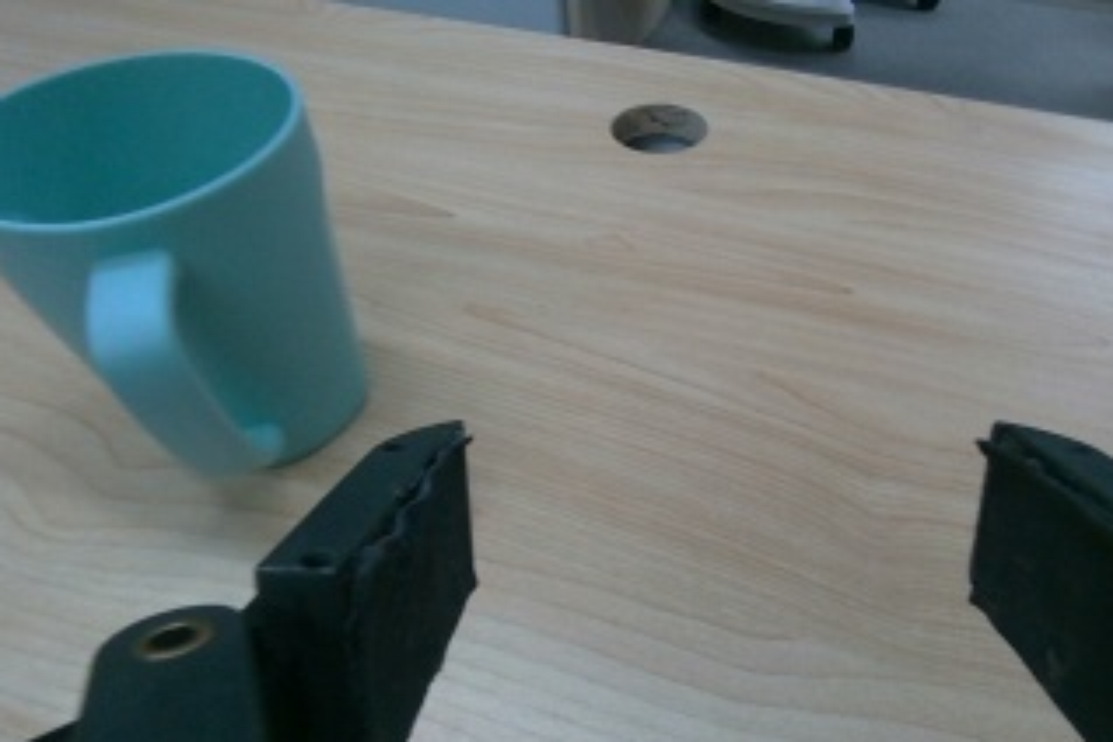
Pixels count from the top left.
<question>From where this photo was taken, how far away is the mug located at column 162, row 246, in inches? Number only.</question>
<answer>6.8</answer>
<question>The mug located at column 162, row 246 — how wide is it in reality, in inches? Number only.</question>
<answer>3.3</answer>
